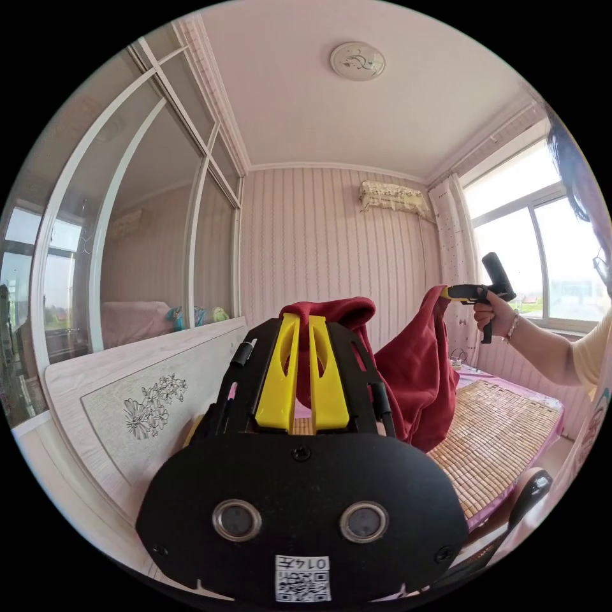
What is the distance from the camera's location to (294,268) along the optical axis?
2224 millimetres

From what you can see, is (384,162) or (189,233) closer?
(189,233)

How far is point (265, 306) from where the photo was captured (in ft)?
7.321

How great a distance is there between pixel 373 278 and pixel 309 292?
89.8 centimetres

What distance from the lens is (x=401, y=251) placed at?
234.2 centimetres

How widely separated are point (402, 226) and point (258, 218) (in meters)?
2.098

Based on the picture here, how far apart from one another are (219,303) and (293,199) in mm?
1676

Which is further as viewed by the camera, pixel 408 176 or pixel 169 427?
pixel 408 176

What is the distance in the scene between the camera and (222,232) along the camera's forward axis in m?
1.763

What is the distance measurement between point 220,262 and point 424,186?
363.3 cm

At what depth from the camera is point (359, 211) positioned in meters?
2.268

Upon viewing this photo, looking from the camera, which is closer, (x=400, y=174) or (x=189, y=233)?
(x=189, y=233)

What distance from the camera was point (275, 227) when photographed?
217.2cm

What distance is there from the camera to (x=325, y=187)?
7.274 feet

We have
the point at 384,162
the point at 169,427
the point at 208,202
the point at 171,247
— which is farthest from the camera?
the point at 384,162

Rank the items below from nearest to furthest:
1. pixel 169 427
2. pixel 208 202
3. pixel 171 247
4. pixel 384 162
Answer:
pixel 169 427 → pixel 171 247 → pixel 208 202 → pixel 384 162

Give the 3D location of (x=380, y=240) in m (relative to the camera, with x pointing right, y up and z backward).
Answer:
(1.016, 1.017, -2.307)

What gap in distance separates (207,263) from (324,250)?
142.0cm

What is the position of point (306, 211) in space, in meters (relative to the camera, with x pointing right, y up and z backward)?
(-0.034, 1.353, -2.200)

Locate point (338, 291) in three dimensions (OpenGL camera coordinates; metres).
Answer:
(0.378, 0.281, -2.288)

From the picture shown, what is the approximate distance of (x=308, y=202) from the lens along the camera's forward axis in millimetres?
2200

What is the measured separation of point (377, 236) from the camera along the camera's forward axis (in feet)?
7.549

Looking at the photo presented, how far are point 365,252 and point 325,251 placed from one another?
0.557m
